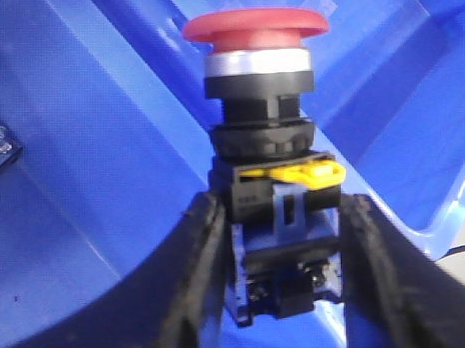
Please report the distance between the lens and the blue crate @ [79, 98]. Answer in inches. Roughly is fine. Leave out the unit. 9
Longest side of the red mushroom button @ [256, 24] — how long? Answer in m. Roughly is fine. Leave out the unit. 0.03
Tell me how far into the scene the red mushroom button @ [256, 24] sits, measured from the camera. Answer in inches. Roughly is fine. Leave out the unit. 4
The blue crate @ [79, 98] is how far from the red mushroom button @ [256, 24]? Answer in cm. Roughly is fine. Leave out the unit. 14
